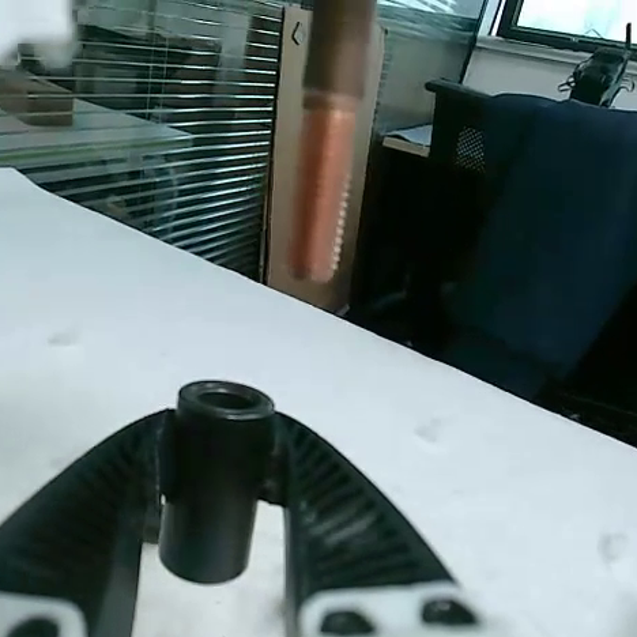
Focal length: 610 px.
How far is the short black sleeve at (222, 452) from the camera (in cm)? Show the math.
True size ≈ 4.0 cm
Opposite edges: (222, 381), (222, 581)
Apparent size = 581 − 381 = 200 px
Depth = focal length × true size ÷ apparent size = 610 × 4.0 ÷ 200 = 12.2 cm
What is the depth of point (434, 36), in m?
1.492
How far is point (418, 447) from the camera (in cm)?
35.9
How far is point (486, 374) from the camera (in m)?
0.546
